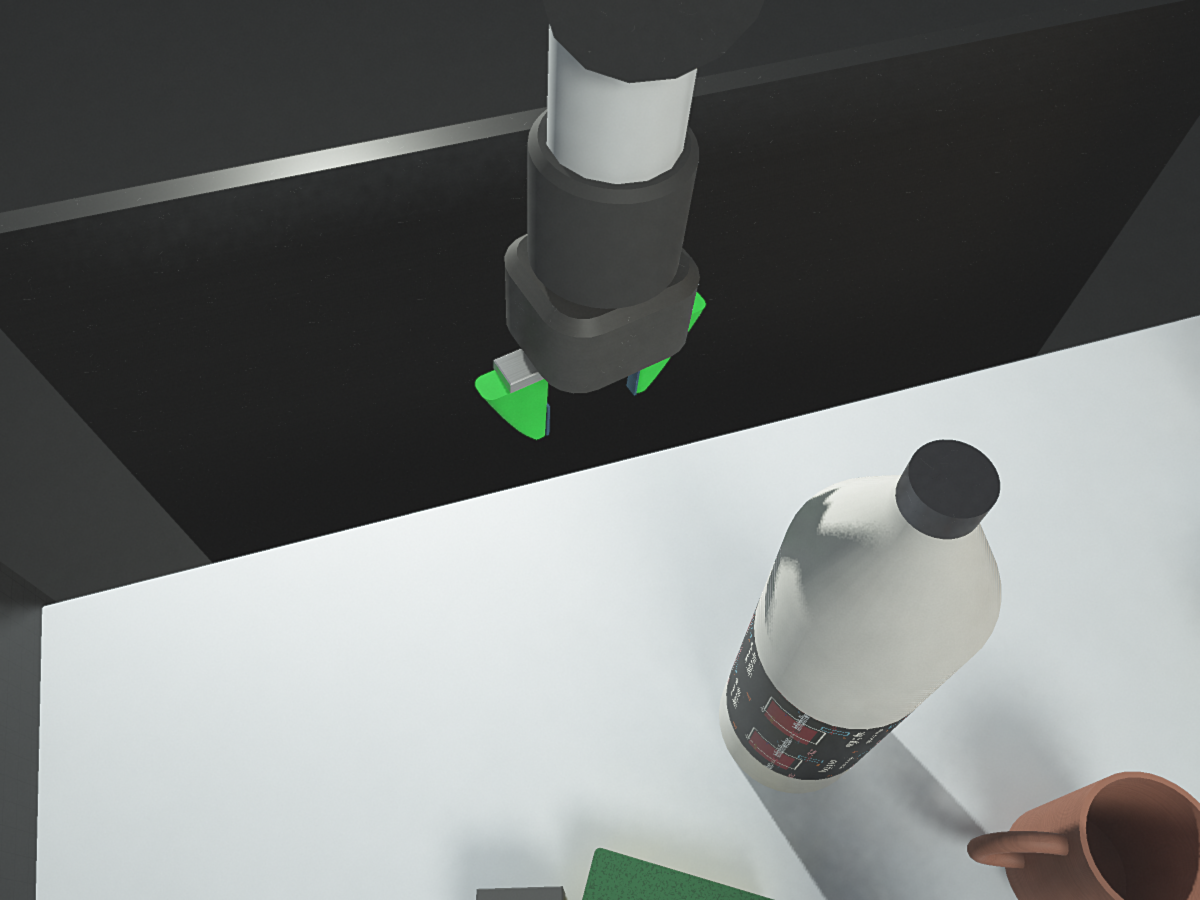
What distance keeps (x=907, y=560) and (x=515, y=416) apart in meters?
0.161

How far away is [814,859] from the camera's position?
53.1 centimetres

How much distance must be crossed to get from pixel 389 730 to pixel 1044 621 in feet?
1.404

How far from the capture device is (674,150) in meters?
0.281

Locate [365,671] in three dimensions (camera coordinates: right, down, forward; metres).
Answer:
(-0.150, 0.142, 0.588)

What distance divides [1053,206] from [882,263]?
0.607 ft

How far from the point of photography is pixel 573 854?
1.748ft

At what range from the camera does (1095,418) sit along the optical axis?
2.245 feet

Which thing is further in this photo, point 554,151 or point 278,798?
point 278,798

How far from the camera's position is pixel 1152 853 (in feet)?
1.631

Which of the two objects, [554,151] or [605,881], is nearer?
[554,151]

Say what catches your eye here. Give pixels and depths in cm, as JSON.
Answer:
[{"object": "bottle", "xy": [863, 617], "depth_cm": 34.1}]

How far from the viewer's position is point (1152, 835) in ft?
1.619

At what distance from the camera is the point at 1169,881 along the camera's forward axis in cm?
47.9

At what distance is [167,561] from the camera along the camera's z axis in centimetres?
141.5

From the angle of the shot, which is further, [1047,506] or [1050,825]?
[1047,506]

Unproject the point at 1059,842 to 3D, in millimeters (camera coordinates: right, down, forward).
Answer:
(228, 195, 456)

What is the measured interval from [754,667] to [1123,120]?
71.6 cm
